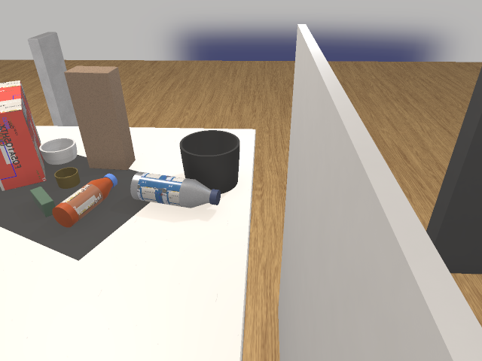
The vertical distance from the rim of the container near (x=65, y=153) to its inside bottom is 32 millimetres.
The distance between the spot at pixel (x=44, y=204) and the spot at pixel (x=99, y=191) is 101 millimetres.
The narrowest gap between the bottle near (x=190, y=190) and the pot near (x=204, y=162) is 11 millimetres.
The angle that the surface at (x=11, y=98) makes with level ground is 0°.
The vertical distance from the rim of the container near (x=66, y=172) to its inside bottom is 21 millimetres.
